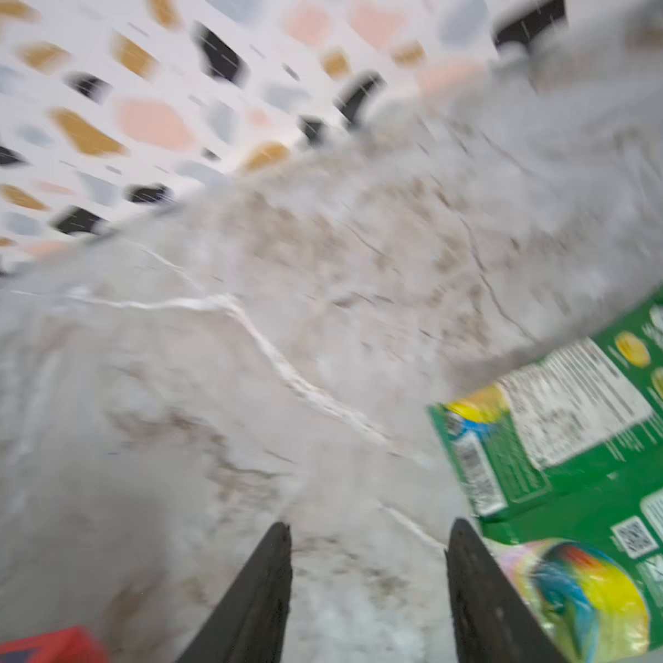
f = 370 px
end effector lateral offset to the green packet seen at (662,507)	right: 12 centimetres
the green packet axial distance ahead of gripper	5 centimetres
